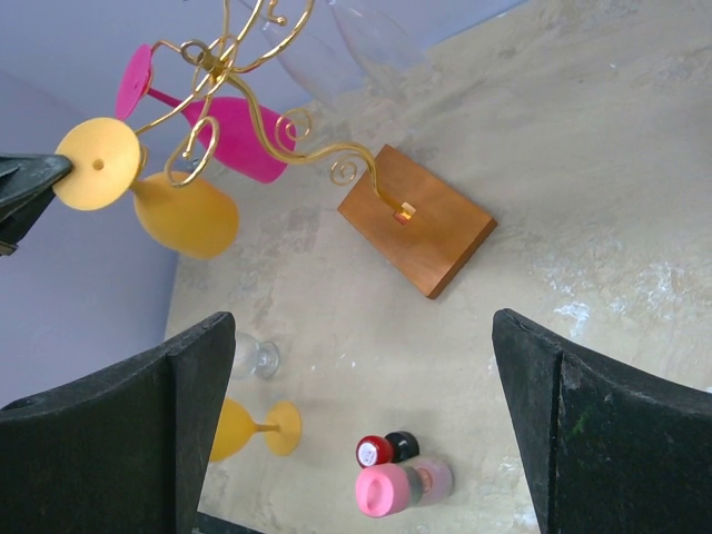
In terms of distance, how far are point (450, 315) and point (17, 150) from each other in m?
0.796

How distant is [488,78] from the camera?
575 millimetres

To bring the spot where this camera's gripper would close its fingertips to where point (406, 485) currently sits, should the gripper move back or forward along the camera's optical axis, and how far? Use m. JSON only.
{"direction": "forward", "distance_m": 0.238}

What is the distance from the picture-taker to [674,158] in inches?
16.53

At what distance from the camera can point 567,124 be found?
493mm

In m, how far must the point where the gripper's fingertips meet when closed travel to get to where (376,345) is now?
0.425

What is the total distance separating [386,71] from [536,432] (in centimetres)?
66.5

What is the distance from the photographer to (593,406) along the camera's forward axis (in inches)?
3.34

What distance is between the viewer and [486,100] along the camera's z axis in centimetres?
56.7

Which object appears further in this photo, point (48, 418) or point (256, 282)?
point (256, 282)

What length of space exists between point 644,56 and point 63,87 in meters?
0.920

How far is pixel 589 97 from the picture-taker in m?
0.487

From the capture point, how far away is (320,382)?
60.6cm

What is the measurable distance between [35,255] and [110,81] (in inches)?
13.26

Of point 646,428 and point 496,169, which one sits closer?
point 646,428

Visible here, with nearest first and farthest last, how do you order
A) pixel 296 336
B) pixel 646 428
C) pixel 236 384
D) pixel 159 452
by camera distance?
1. pixel 646 428
2. pixel 159 452
3. pixel 296 336
4. pixel 236 384

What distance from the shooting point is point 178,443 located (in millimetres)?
107

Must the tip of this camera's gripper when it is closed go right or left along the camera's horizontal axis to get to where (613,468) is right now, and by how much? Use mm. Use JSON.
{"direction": "right", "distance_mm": 47}

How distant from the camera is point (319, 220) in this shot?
69.4 cm

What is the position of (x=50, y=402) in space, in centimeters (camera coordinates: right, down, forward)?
(-5.7, 2.4, 7.9)

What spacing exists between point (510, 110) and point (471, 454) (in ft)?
1.345

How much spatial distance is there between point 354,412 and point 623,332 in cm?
32.3

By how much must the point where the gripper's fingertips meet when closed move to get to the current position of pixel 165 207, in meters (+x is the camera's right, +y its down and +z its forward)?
(-0.179, -0.075, 0.244)

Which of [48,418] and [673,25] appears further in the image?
[673,25]

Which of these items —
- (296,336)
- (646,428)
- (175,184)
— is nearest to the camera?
(646,428)

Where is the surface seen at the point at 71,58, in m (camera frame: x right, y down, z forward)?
(-0.493, -0.362, 0.728)

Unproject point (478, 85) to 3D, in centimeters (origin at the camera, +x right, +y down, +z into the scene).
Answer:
(15.5, -25.2, 58.1)
